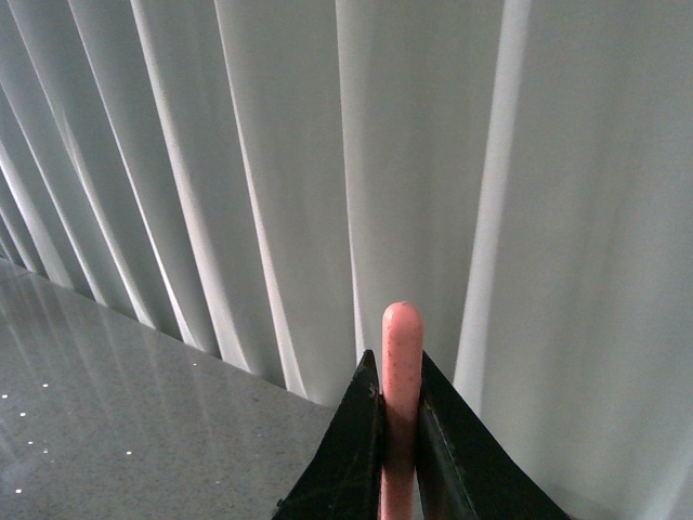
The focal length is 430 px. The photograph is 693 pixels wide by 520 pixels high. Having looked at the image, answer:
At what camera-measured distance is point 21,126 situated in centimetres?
79.8

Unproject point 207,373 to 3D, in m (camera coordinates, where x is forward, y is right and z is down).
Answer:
(0.727, -0.236, 0.182)

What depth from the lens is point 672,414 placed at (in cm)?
36.7

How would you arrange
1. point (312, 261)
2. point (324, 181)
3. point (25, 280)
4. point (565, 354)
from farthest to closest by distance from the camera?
point (25, 280) > point (312, 261) > point (324, 181) > point (565, 354)

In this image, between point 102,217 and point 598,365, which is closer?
point 598,365

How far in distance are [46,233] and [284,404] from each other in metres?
0.764

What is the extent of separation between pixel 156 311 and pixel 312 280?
45.2 cm

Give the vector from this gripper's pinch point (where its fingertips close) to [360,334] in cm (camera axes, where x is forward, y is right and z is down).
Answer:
(39.2, 0.7, 5.6)

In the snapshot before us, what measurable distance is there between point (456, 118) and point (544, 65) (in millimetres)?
99

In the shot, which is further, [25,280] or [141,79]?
[25,280]

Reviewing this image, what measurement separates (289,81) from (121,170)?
0.423 m

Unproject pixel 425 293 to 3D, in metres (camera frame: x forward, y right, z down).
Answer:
(0.471, 0.085, 0.030)

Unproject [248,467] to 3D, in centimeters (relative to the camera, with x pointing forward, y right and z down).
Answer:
(54.5, -12.5, 25.7)

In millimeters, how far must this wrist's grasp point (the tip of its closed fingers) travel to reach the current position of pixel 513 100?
263

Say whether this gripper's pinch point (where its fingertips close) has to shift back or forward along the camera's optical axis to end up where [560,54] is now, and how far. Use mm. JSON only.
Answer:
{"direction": "forward", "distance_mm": 185}

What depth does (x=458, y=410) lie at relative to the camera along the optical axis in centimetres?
7.6

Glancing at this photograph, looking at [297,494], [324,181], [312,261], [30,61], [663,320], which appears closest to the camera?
[297,494]

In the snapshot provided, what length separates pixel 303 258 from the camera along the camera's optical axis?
52.5 cm

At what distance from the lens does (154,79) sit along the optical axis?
0.492 m

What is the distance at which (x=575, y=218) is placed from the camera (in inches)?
13.19

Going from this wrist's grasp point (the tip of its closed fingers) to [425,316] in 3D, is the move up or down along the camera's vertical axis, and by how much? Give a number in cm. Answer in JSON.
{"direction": "down", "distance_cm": 3.5}

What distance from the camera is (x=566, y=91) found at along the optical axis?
295 mm

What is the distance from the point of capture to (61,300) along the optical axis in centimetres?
103.7

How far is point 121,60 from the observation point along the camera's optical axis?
1.780 feet

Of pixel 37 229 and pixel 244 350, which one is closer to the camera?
pixel 244 350

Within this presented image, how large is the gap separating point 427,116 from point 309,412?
0.441 m

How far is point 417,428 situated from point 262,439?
21.89 inches
